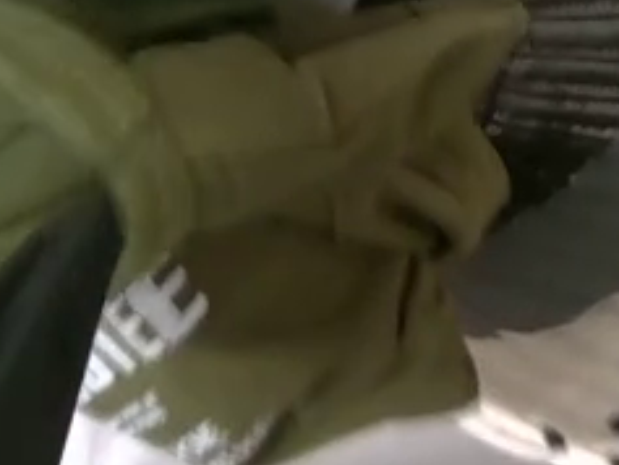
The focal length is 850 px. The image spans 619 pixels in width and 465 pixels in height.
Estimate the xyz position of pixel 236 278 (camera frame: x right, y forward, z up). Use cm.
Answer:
(-1.7, 20.6, -1.1)

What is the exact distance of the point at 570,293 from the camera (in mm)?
448

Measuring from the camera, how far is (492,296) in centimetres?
47.2

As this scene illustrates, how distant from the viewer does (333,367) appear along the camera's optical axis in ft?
0.71

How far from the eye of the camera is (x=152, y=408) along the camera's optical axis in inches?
8.89

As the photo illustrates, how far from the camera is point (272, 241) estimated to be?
0.21 m

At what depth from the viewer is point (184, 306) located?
0.664 feet

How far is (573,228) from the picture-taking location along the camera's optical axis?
1.748ft

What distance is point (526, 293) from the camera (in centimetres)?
46.5

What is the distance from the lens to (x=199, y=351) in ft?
0.68
